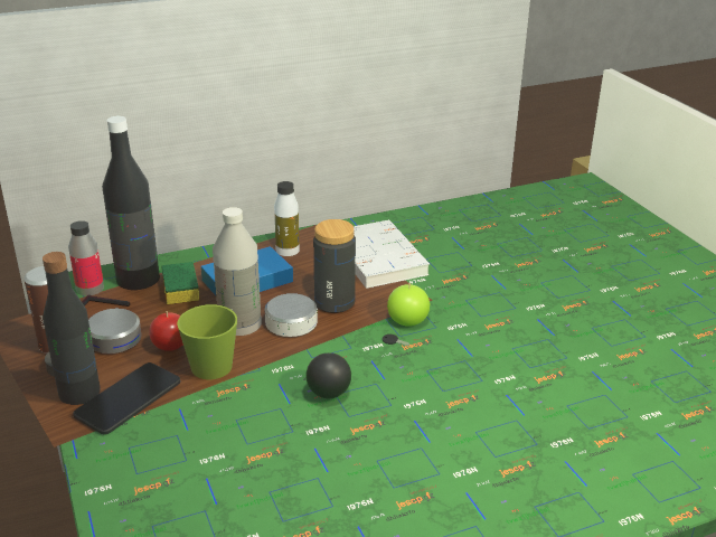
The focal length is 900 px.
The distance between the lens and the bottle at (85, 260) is 151 centimeters.
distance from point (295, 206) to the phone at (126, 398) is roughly 50 centimeters
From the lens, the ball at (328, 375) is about 128 centimeters away.
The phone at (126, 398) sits 130 centimeters from the camera.
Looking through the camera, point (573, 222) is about 180 centimeters away.
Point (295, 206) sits 163 centimeters from the camera.
